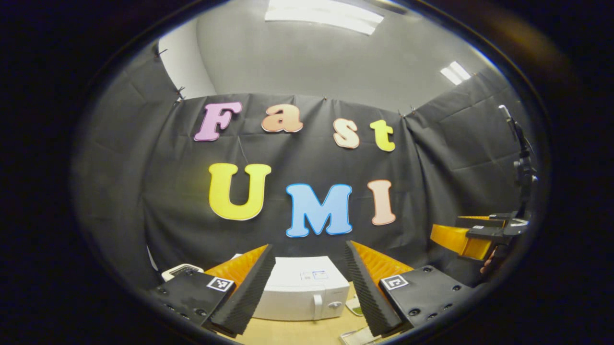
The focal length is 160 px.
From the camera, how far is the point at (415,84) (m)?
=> 1.499 meters
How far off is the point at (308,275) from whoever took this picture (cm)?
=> 43.3 centimeters
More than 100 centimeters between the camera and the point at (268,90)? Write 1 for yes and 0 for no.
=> 1
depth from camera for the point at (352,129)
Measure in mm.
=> 999 millimeters
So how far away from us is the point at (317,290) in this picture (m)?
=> 0.334 meters
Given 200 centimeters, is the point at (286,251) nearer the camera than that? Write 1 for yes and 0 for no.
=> 1
